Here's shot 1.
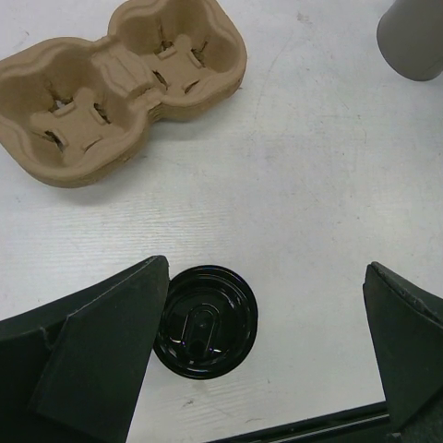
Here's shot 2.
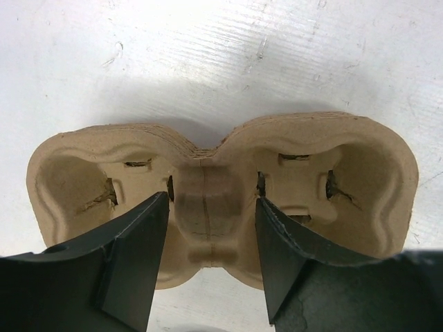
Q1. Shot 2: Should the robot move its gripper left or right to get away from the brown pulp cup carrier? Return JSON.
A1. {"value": "left"}

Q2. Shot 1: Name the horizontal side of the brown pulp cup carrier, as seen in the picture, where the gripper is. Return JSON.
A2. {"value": "right"}

